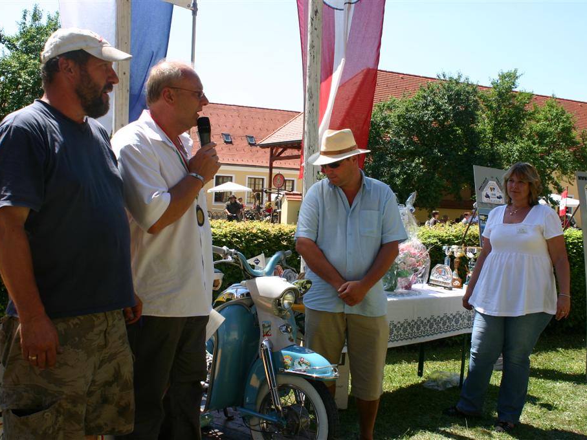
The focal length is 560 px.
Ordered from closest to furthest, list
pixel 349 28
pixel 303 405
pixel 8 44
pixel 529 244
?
1. pixel 303 405
2. pixel 529 244
3. pixel 349 28
4. pixel 8 44

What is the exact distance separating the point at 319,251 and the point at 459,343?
4.17 meters

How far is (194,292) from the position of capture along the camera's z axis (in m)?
2.39

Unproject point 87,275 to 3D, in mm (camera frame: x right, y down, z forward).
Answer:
(-717, 192, 1941)

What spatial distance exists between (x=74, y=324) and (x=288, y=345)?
1.65m

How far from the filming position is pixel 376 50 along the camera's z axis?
5.15 metres

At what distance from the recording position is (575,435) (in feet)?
13.7

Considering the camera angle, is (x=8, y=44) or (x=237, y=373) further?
(x=8, y=44)

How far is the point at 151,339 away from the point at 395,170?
73.5 feet

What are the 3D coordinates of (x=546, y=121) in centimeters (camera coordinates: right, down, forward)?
(1181, -458, 2647)

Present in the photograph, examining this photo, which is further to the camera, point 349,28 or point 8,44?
point 8,44

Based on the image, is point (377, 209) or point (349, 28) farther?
point (349, 28)

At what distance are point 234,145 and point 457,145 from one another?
55.9 feet

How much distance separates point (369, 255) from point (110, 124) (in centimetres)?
205

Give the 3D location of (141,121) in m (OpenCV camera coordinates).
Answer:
(-0.66, -0.43, 2.43)

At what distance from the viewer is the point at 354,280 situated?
11.2 feet

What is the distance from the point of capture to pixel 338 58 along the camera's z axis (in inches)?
198

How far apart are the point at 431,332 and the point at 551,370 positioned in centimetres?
203

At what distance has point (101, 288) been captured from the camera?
1.98m

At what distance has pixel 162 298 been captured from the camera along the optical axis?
2.33 meters

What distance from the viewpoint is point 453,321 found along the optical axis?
513cm

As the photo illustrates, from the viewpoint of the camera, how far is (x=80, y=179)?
1924 mm

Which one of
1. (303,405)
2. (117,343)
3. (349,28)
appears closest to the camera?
(117,343)
